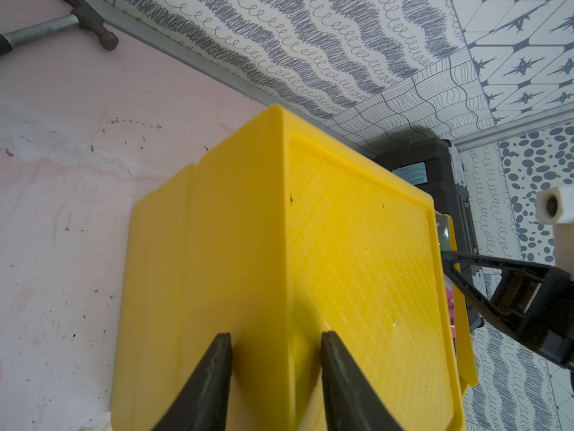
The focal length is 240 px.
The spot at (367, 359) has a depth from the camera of 112 mm.
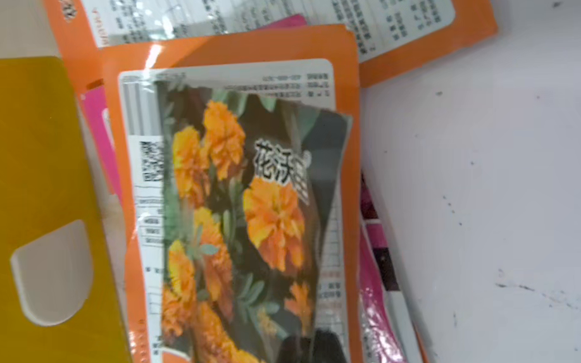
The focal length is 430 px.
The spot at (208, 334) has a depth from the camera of 160 mm.
